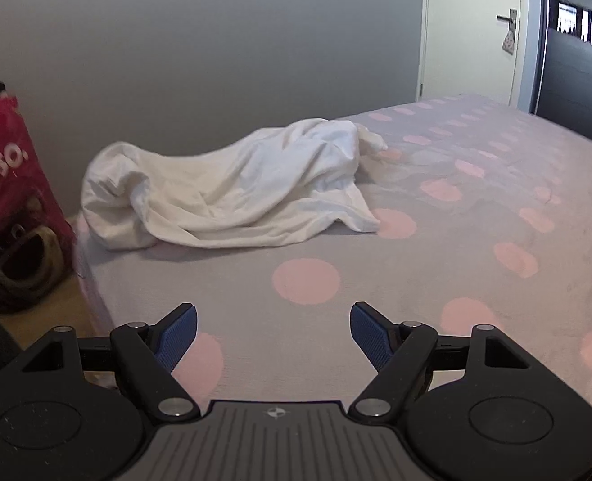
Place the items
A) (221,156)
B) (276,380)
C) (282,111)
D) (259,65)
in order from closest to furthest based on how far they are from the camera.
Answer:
(276,380) → (221,156) → (259,65) → (282,111)

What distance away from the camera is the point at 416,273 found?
13.67 inches

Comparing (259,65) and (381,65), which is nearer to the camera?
(259,65)

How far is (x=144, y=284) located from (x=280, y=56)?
1498 millimetres

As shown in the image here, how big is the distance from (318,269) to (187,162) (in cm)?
24.9

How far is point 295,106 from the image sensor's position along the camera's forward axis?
170.2 centimetres

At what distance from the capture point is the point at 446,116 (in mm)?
935

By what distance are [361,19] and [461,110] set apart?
3.604 feet

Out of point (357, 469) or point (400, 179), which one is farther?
point (400, 179)

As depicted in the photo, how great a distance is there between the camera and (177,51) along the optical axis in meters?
1.142

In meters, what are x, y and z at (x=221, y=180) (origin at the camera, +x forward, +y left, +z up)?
(0.434, 0.099, 0.079)

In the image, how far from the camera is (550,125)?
3.593 feet

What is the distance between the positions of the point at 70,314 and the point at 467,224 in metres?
1.056

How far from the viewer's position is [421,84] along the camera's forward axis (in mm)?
2423

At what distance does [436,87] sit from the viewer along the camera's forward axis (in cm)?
233.8

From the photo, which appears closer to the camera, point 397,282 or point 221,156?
point 397,282

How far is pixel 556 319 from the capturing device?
0.923 ft

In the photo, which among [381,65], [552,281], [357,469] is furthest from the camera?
[381,65]

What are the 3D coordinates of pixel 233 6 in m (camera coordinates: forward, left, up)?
(1.189, 0.258, 1.017)

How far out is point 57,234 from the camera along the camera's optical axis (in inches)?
35.51

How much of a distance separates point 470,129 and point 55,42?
54.83 inches

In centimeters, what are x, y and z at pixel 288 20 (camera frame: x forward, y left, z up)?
(140.2, 2.0, 107.9)

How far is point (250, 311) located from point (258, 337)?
0.105 ft
